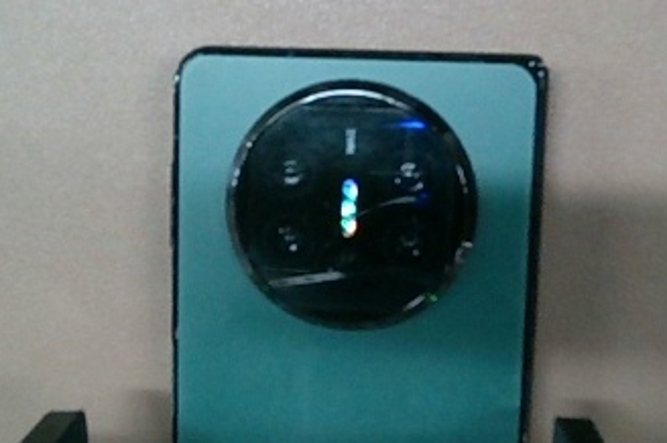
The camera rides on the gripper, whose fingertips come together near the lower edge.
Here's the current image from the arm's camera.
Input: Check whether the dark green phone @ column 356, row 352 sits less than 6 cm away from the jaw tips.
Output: yes
